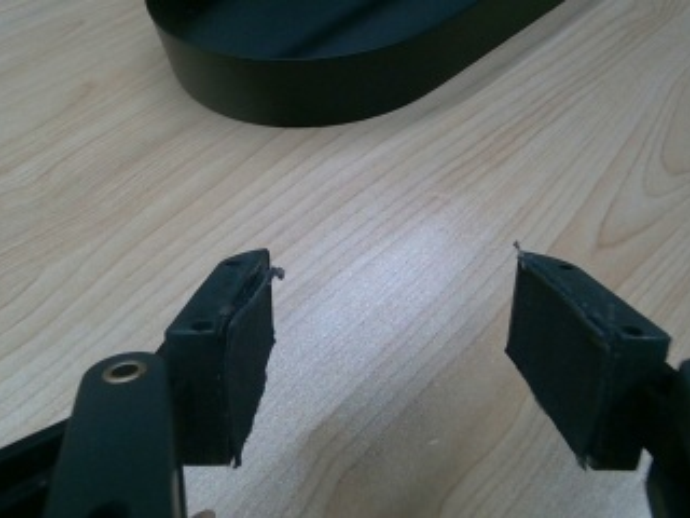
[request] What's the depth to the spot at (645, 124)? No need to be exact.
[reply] The spot at (645, 124) sits about 7 inches away.
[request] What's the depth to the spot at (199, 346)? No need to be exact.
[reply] The spot at (199, 346) sits about 3 inches away.
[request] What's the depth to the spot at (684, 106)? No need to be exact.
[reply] The spot at (684, 106) sits about 7 inches away.
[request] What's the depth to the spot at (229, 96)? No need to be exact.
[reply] The spot at (229, 96) sits about 8 inches away.
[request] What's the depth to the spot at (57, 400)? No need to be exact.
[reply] The spot at (57, 400) sits about 5 inches away.
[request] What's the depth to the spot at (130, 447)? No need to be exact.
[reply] The spot at (130, 447) sits about 2 inches away.
